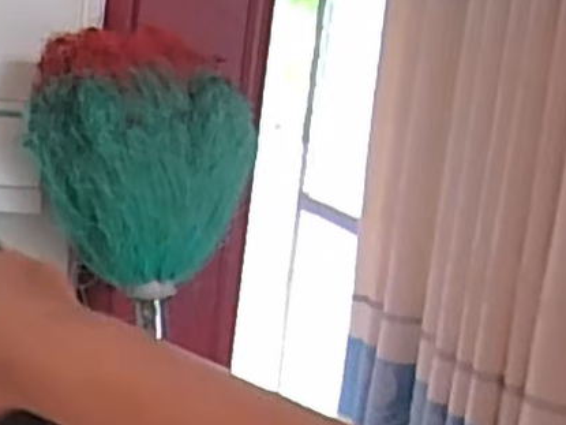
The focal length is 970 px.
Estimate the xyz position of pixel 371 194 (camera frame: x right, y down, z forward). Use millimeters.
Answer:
(184, -37, 2056)

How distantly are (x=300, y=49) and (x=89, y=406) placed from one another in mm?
2590

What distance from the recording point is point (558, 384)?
4.952 ft

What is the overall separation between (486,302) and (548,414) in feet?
0.671

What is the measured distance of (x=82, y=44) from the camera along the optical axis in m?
0.480

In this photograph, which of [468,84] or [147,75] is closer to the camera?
[147,75]

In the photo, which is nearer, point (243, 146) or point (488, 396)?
point (243, 146)

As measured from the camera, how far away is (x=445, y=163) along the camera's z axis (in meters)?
1.754

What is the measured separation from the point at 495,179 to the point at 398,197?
0.326m

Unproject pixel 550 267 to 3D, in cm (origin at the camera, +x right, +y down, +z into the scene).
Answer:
(40.2, 8.3, 150.8)

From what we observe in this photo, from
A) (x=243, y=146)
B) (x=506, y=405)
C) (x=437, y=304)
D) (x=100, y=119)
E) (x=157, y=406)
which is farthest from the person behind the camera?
(x=437, y=304)

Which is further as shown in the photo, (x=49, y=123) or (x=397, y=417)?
(x=397, y=417)

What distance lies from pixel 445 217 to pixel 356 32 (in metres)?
1.092

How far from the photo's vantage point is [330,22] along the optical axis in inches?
109.03

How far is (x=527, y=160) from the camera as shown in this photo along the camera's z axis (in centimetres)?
155.2

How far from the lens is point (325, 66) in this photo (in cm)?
282.1

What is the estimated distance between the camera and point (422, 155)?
1831mm

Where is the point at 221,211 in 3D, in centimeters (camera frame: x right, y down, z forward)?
(-3.4, -0.1, 53.5)

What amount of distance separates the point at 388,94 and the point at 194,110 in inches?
59.30

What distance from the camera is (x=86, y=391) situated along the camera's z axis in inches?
13.71

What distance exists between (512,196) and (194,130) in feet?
3.773

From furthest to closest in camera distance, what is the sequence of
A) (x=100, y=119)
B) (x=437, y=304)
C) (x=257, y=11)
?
(x=437, y=304)
(x=257, y=11)
(x=100, y=119)

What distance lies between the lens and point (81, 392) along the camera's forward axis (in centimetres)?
34.8
